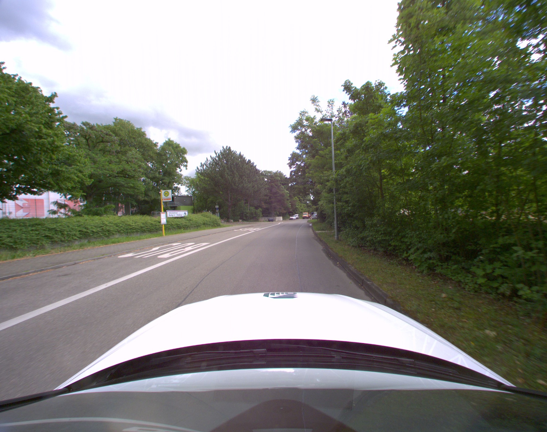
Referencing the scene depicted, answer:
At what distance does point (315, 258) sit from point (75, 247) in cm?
1075

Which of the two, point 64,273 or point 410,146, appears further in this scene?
point 64,273

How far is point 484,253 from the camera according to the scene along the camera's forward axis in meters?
3.49

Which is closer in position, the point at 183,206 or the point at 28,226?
the point at 28,226

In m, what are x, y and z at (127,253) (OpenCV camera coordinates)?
(-6.23, 1.58, 8.48)

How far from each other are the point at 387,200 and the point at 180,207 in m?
65.6

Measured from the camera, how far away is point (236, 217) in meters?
41.7

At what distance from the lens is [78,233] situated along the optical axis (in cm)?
1044

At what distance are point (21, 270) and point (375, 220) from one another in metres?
10.3

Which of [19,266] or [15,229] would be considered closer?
[19,266]

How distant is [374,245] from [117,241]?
1294 centimetres

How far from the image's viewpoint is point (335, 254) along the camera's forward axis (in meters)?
6.97

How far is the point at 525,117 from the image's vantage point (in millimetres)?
2336

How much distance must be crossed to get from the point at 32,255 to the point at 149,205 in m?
41.0

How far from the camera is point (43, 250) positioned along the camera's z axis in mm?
8580

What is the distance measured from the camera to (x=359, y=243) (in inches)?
317

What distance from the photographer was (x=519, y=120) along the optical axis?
235 centimetres

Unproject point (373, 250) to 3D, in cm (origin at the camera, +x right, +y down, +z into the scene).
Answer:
(338, 124, 721)

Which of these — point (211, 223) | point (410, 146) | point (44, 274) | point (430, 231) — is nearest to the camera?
point (410, 146)

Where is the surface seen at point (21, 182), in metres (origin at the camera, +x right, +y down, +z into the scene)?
(-11.01, -1.39, 8.81)

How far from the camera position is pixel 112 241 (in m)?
11.1

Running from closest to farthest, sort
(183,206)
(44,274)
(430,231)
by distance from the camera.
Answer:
(430,231)
(44,274)
(183,206)

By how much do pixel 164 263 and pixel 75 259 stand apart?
3.36m
